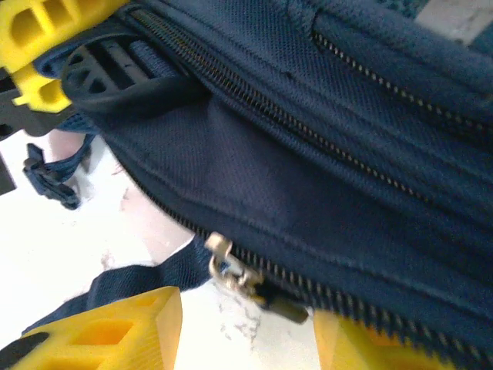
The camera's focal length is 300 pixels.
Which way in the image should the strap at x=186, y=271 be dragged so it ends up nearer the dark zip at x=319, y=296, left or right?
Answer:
right
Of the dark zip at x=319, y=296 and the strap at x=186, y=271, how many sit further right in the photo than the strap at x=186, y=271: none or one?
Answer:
one
